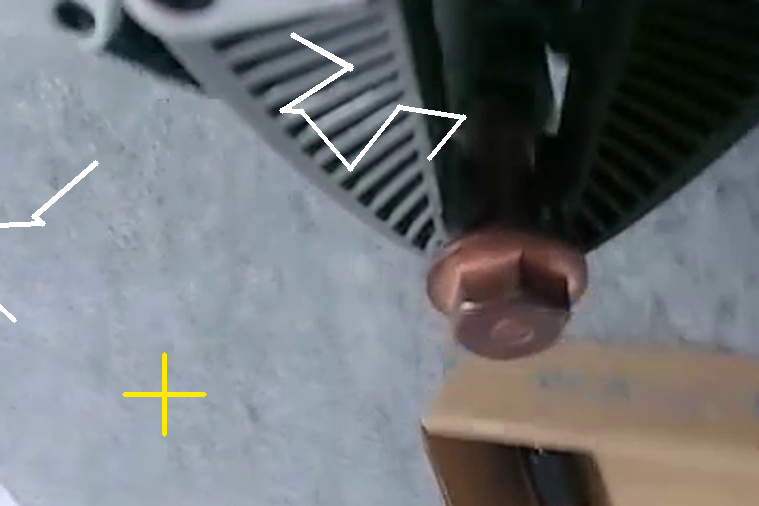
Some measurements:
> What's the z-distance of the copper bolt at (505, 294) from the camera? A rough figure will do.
about 4 inches
